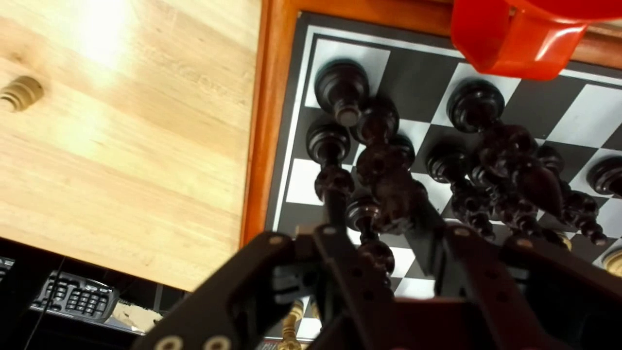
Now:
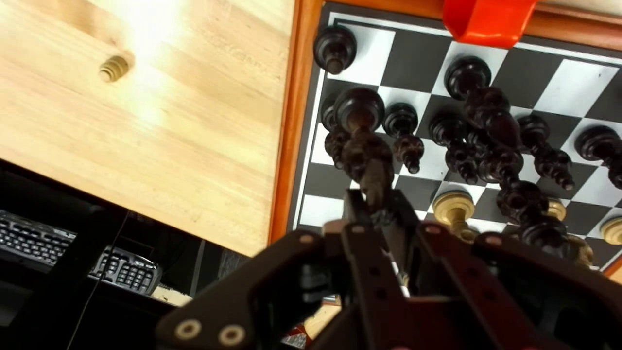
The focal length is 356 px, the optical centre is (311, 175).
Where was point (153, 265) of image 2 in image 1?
[108, 288]
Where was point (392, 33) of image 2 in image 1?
[387, 52]
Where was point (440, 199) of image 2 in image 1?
hidden
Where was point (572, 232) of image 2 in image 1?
hidden
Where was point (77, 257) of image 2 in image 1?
[14, 291]
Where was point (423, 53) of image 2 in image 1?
[424, 77]
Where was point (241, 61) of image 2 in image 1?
[193, 83]
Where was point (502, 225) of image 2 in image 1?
hidden
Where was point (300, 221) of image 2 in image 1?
hidden
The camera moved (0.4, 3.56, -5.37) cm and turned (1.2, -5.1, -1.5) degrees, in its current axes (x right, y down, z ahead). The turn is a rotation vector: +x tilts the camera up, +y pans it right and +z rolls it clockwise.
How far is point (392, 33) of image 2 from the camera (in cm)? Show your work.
Same point in image 1: (387, 52)
Lens distortion: small
Without the rotation = (387, 52) rotated by (-1.2, 5.1, 1.5) degrees = (423, 60)
Shift in x = 423 - 392 = 31 px
Pixels from centre = 423 - 311 = 112 px
Depth = (focal length * move right - pixels from centre * move ahead) / shift = (356 * 0.4 - 112 * (-5.37)) / 31 = (142.4 - (-601.44)) / 31 = 743.84 / 31 = 24.0 cm
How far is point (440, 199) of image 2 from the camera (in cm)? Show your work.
Same point in image 1: hidden, so can't triangulate
Estimated depth ≈ 32.5 cm
